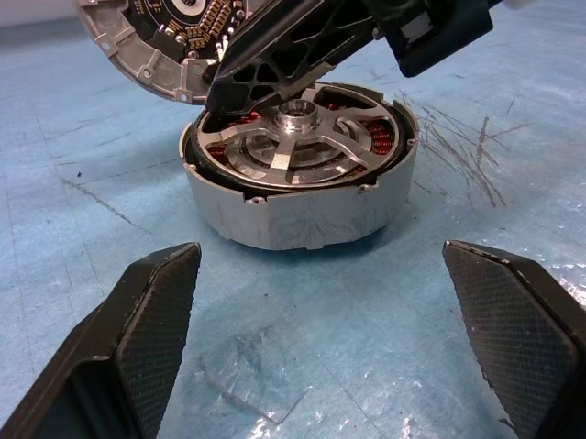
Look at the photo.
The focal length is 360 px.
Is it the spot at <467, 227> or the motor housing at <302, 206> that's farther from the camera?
the spot at <467, 227>
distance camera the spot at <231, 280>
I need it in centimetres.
approximately 13.1 cm
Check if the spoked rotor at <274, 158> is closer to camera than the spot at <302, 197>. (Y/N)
N
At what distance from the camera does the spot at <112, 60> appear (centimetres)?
approximately 14.6 cm
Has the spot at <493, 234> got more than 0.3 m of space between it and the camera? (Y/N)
N
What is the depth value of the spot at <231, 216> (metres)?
approximately 0.124 m
